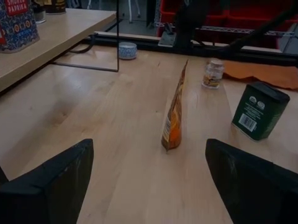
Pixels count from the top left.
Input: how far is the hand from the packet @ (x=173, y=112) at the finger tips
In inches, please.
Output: 7.0 inches
